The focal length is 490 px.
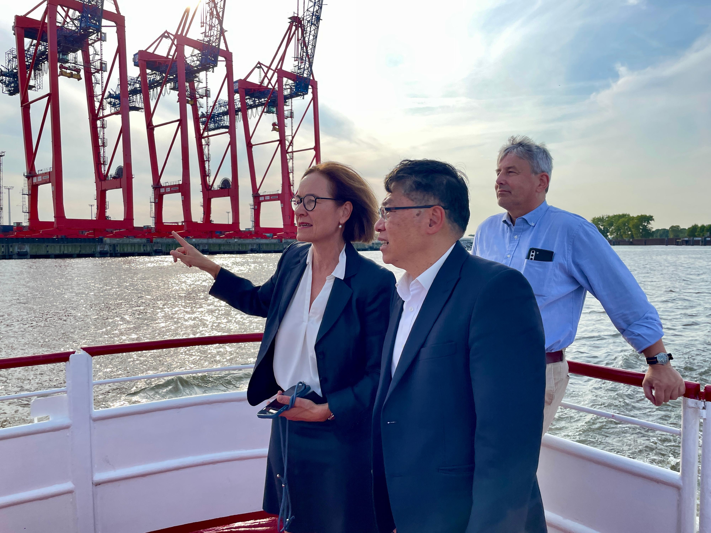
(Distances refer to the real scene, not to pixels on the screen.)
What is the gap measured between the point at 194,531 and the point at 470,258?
122cm

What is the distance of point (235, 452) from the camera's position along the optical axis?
146 centimetres

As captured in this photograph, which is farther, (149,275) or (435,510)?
(149,275)

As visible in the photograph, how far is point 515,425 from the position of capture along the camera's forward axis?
1.82ft

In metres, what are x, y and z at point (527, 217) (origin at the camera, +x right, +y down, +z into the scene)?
(0.39, -0.11, 1.10)

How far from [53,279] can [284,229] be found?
10155 mm

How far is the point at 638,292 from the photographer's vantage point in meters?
0.96

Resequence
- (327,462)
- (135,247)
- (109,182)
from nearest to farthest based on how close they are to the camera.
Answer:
(327,462)
(109,182)
(135,247)

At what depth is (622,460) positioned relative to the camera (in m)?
0.96

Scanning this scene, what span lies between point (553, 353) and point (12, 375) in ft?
28.4

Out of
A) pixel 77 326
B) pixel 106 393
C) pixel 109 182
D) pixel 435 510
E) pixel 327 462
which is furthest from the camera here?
pixel 109 182

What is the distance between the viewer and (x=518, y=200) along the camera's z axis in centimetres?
110

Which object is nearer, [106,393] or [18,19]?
[106,393]

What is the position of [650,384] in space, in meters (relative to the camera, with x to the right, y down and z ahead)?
(0.53, 0.21, 0.88)

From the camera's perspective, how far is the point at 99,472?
1257mm

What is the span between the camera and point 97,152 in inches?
795

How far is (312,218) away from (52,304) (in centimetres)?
1470

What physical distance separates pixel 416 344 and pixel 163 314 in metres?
12.9

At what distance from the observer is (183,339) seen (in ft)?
4.21

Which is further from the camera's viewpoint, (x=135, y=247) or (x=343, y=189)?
(x=135, y=247)

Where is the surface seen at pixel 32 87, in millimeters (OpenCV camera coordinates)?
(-12639, -7020, 19188)

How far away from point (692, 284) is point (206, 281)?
18687 millimetres

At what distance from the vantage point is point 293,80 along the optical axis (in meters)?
26.8
